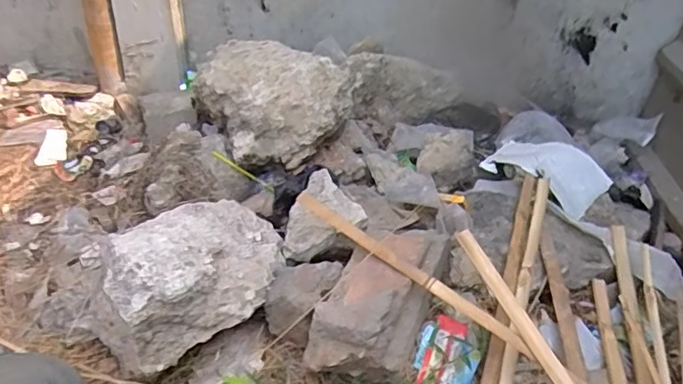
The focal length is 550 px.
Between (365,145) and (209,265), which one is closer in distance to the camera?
(209,265)

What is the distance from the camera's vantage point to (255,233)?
1053mm

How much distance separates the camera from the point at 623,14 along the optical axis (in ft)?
4.67

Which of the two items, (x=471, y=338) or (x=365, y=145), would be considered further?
(x=365, y=145)

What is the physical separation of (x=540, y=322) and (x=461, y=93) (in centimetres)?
74.3

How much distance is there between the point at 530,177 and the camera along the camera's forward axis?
4.166ft

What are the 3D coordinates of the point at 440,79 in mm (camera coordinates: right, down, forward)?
(272, -309, 1553)

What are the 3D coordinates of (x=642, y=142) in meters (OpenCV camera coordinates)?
(0.765, -0.125, 1.439)

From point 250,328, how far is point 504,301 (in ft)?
1.47

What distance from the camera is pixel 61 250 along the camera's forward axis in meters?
1.06

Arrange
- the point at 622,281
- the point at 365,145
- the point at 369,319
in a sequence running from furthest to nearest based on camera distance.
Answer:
the point at 365,145, the point at 622,281, the point at 369,319

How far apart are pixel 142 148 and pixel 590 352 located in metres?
1.12

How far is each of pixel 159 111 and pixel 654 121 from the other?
49.76 inches

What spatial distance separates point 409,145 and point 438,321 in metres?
0.56

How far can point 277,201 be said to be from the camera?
3.703 ft

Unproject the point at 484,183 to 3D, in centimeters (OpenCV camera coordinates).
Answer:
(34.3, -1.9, 134.4)

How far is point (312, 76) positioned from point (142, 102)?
52.4cm

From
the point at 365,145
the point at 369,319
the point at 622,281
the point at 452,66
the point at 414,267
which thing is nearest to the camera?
the point at 369,319

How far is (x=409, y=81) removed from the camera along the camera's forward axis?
1.53 meters

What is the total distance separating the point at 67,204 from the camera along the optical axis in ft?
4.05

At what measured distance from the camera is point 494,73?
1.54 metres

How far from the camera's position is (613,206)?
4.184 ft

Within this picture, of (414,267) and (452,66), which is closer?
(414,267)
